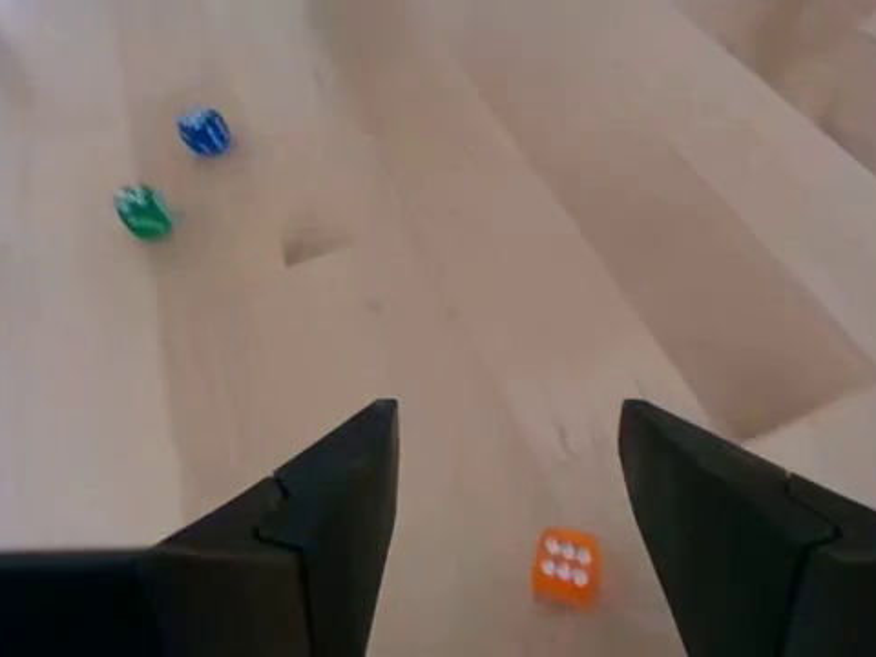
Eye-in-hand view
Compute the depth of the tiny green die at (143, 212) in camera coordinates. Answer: The distance from the camera to the tiny green die at (143, 212) comes out to 0.214 metres.
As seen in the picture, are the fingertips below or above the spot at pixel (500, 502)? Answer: In the picture, the fingertips are above the spot at pixel (500, 502).
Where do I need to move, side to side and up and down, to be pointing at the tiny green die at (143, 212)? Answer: Depth aside, aligning with the tiny green die at (143, 212) needs a move of 0.126 metres left and 0.018 metres up.
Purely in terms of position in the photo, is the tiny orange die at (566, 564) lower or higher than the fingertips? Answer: In the photo, the tiny orange die at (566, 564) appears lower than the fingertips.
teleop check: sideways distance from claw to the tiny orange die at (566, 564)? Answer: I need to move sideways to line up with the tiny orange die at (566, 564), and the move is 0.014 metres right.
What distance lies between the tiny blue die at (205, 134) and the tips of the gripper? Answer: The straight-line distance between the gripper tips and the tiny blue die at (205, 134) is 0.192 metres.
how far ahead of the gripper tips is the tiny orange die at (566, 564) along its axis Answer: Along the tool axis, the tiny orange die at (566, 564) sits beyond the tool tip by 0.014 metres.
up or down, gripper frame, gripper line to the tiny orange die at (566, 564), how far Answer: The vertical component of the tiny orange die at (566, 564)'s offset from the gripper axis, in the wrist image, is 0.046 metres down.
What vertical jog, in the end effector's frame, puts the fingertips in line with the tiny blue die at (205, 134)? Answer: The TCP, moving up or down in the gripper's own frame to center on the tiny blue die at (205, 134), needs to go 0.043 metres up.
